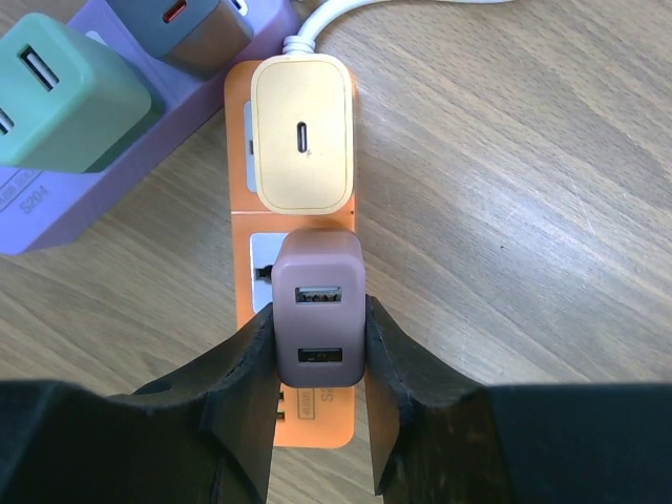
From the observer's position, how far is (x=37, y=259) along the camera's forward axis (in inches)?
7.76

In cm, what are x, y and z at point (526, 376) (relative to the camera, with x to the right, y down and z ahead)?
(8.7, 5.6, 18.9)

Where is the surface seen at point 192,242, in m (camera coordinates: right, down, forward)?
(-0.066, -0.006, 0.188)

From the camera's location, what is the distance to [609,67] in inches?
6.20

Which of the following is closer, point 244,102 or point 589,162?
point 244,102

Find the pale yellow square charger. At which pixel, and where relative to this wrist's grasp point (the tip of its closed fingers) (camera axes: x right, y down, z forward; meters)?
(305, 134), offset (-0.003, -0.050, -0.043)

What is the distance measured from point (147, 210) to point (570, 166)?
0.598 ft

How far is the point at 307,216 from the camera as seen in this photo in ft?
0.475

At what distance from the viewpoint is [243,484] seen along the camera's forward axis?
0.289 ft

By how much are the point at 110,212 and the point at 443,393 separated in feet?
0.576

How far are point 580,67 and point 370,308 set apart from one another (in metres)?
0.125

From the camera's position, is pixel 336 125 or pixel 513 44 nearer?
pixel 336 125

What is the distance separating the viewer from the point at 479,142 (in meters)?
0.168

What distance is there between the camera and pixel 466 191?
173 millimetres

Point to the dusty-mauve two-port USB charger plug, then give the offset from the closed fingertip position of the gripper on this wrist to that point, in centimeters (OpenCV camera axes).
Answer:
[320,293], offset (0.0, -0.9, -3.5)

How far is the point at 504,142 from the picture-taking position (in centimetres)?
16.7

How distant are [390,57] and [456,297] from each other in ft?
0.342

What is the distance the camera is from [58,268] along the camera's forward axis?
0.647 feet

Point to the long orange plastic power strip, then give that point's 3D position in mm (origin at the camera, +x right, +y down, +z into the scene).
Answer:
[334,416], at (-1, 62, 159)

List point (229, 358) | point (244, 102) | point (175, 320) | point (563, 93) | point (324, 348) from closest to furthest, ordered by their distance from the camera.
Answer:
1. point (229, 358)
2. point (324, 348)
3. point (244, 102)
4. point (563, 93)
5. point (175, 320)
